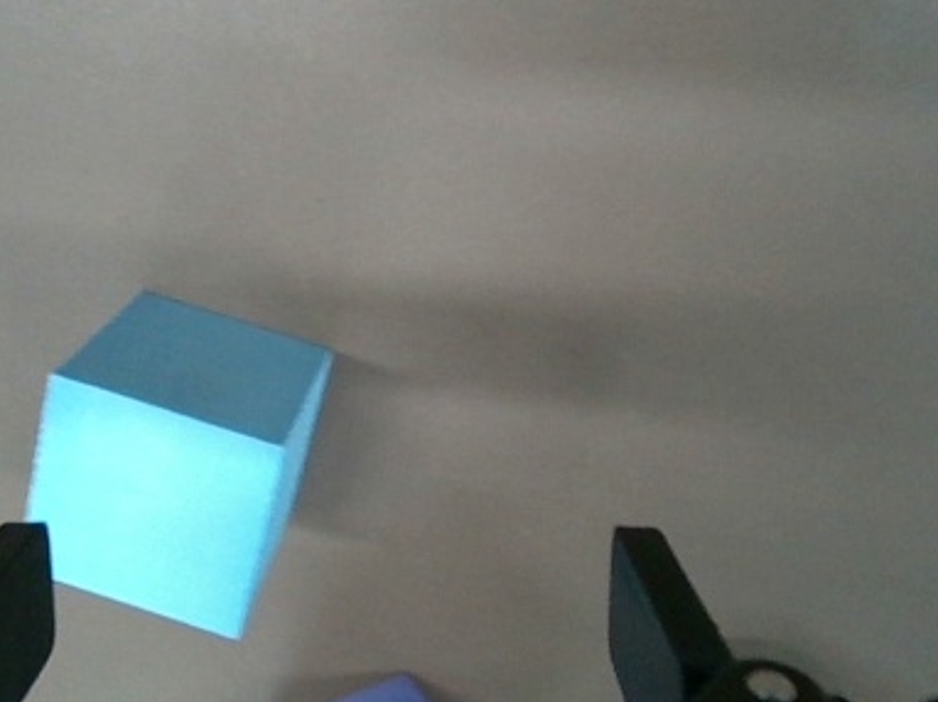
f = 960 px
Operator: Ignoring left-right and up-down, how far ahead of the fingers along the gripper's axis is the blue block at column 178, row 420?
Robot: 6.2 cm
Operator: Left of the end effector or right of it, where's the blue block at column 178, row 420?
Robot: left
